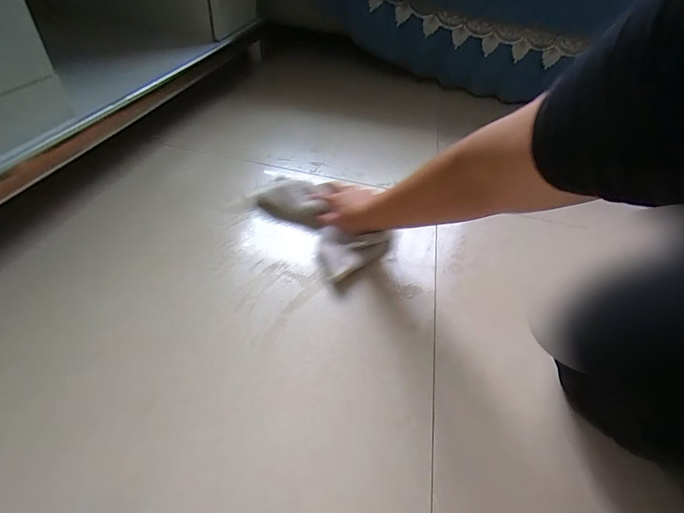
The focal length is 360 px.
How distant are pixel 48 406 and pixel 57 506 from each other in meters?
0.104

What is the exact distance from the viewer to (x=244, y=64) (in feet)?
3.411

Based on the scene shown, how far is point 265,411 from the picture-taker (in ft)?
1.272

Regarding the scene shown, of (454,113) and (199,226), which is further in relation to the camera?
(454,113)

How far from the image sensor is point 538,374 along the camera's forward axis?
44.4 centimetres

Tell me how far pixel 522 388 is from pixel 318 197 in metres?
0.410

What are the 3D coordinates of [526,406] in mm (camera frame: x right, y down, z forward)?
(220, 178, 428)

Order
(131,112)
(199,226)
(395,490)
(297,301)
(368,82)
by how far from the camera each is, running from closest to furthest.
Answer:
(395,490), (297,301), (199,226), (131,112), (368,82)

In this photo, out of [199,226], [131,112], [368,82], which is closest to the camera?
[199,226]

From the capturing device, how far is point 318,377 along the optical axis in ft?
1.360

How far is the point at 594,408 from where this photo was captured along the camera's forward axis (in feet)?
1.353

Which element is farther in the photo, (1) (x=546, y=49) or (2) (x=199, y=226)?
(1) (x=546, y=49)

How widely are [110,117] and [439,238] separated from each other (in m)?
0.623

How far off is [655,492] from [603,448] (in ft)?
0.163

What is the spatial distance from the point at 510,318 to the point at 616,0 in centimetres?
98.1

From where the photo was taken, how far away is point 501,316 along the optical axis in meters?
0.492

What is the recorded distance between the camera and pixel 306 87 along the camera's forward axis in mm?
1275

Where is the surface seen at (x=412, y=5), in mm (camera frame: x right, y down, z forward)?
(210, -745, 1070)

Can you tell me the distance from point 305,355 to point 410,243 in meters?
0.267

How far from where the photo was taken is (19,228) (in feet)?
1.838

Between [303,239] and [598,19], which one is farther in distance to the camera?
[598,19]

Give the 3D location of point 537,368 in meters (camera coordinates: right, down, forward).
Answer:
(0.243, 0.139, 0.448)

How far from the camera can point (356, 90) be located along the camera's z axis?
1.262 meters
